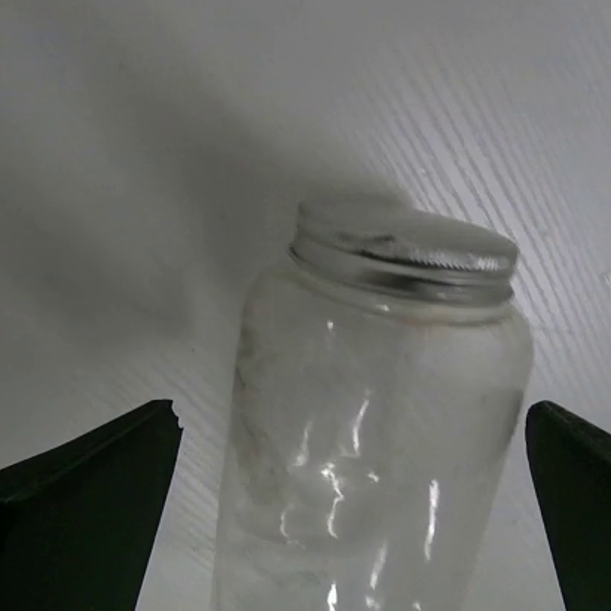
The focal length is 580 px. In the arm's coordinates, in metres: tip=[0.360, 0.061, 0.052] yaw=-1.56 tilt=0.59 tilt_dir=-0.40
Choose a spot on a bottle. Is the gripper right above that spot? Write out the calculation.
Bottle: at (387, 351)
Spot straight below the gripper: (330, 374)
Offset right in the image ≈ 0.017 m
Offset up in the image ≈ 0.006 m
Image right, in the arm's axes = (cos(yaw), sin(yaw)) = (cos(-1.56), sin(-1.56)) = (0.011, -1.000)
Image up, in the arm's axes = (-sin(yaw), cos(yaw)) = (1.000, 0.011)
Move = offset right × image right + offset up × image up = 0.017 × (0.011, -1.000) + 0.006 × (1.000, 0.011) = (0.006, -0.017) m
Goal = tip + move = (0.360, 0.061) + (0.006, -0.017) = (0.366, 0.044) m
Length of the move = √(0.006² + (-0.017)²) = 0.018 m
Lined up (within 0.02 m)? 0.018 < 0.02, so yes
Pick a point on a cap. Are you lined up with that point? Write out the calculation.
Cap: at (393, 250)
Spot straight below the gripper: (330, 374)
Offset right in the image ≈ 0.017 m
Offset up in the image ≈ 0.037 m
Image right, in the arm's axes = (cos(yaw), sin(yaw)) = (cos(-1.56), sin(-1.56)) = (0.011, -1.000)
Image up, in the arm's axes = (-sin(yaw), cos(yaw)) = (1.000, 0.011)
Move = offset right × image right + offset up × image up = 0.017 × (0.011, -1.000) + 0.037 × (1.000, 0.011) = (0.037, -0.017) m
Goal = tip + move = (0.360, 0.061) + (0.037, -0.017) = (0.397, 0.044) m
Length of the move = √(0.037² + (-0.017)²) = 0.041 m
Lined up (within 0.02 m)? 0.041 ≥ 0.02, so no
